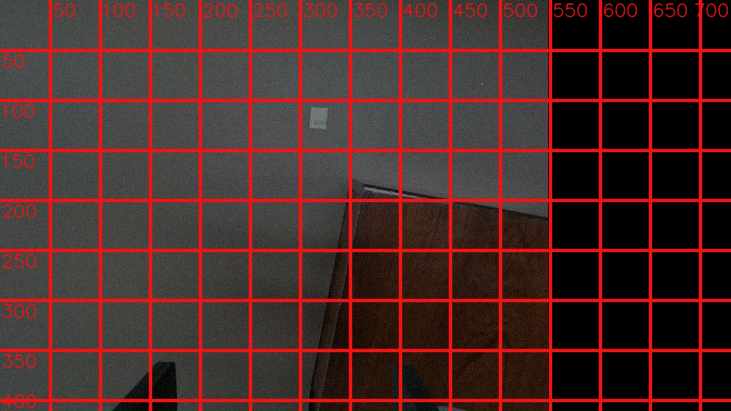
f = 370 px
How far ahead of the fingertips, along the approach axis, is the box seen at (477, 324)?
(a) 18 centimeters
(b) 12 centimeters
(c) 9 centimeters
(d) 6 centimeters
a
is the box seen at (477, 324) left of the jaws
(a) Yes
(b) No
b
